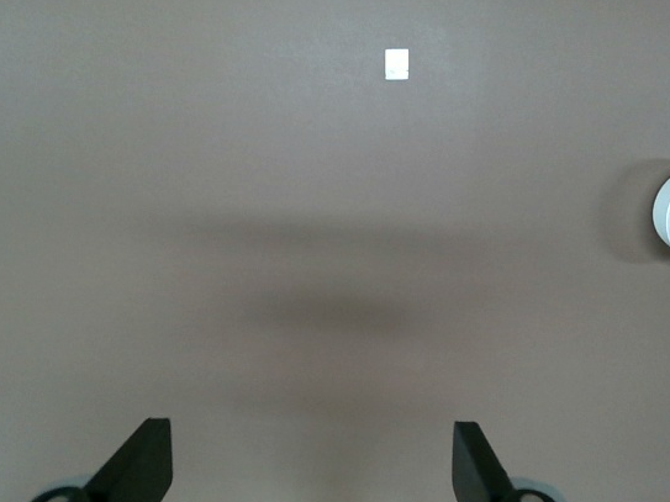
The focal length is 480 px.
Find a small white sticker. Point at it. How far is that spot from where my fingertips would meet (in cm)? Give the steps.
Where the fingertips would meet: pixel (314, 430), depth ≈ 16.4 cm
Small white sticker: pixel (396, 58), depth ≈ 49.3 cm
Ahead = object depth - fingertip depth = 49.3 - 16.4 = 32.9 cm
Right of the fingertips ≈ 6.4 cm
Down from the fingertips ≈ -26.0 cm
Total distance = √(ahead² + right² + down²) = √(32.9² + 6.4² + (-26.0)²) = 42.4 cm
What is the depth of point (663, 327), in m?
0.567
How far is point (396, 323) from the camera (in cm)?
57.2
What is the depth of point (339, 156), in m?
0.521
